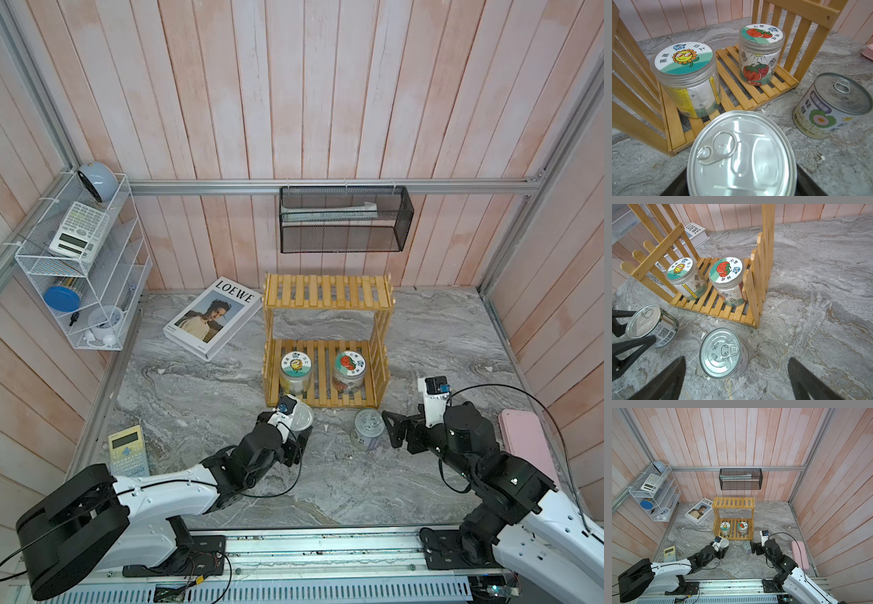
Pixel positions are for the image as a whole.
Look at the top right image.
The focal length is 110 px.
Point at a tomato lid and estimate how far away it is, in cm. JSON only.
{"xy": [761, 34], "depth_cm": 18.6}
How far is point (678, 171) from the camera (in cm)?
16.1
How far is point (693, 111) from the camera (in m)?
0.172
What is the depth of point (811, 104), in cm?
16.7
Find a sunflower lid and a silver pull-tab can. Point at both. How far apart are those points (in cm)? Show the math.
Sunflower lid: at (683, 58), depth ~ 14.4 cm
Silver pull-tab can: at (740, 152), depth ~ 8.2 cm
Gap in the image plane ~ 11.5 cm
Depth gap = 14.4 - 8.2 = 6.2 cm
Total distance = sqrt(gap in the image plane**2 + depth gap**2) = sqrt(11.5**2 + 6.2**2) = 13.1 cm
